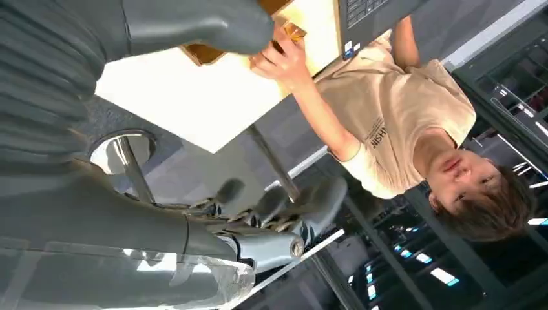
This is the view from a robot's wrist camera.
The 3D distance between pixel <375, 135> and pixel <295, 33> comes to 47.8cm.
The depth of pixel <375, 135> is 85.7cm.
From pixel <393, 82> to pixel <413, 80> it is 6.4cm.
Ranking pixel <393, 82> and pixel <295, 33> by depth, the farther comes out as pixel <393, 82>.
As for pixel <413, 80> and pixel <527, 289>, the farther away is pixel <527, 289>.
